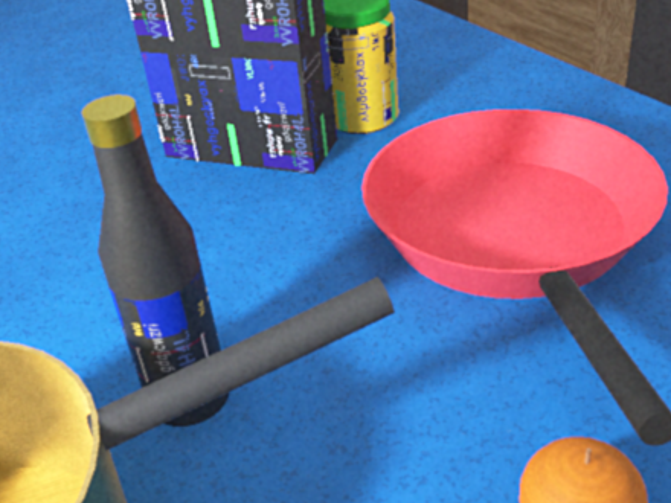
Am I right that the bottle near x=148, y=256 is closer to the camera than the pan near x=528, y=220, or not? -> yep
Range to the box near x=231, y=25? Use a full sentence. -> From the lens, the box near x=231, y=25 is about 75.3 cm away.
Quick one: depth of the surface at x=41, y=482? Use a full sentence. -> The range from the camera to the surface at x=41, y=482 is 54.8 cm.
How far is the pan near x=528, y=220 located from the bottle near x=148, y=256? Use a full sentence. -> distance from the pan near x=528, y=220 to the bottle near x=148, y=256 is roughly 35.9 cm
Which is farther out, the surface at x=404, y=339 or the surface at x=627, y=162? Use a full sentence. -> For the surface at x=404, y=339 versus the surface at x=627, y=162, the deeper object is the surface at x=627, y=162.
